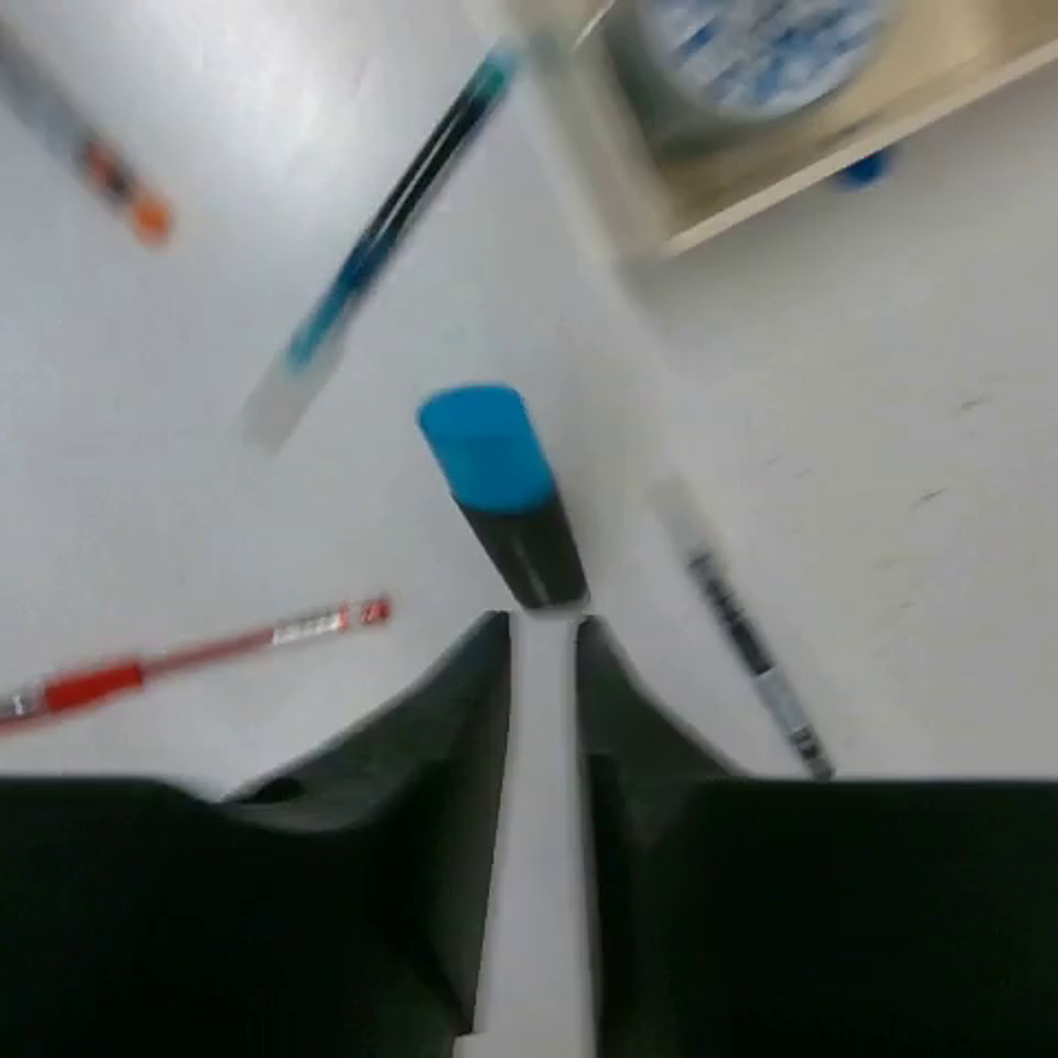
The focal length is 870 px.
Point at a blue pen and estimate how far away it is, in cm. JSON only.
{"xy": [483, 89], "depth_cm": 26.2}
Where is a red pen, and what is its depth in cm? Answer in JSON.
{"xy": [82, 688], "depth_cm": 28.5}
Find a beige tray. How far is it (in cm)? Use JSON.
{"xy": [948, 54], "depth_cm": 27.9}
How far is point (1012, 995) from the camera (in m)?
0.029
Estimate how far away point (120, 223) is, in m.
0.256
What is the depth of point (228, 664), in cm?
29.6
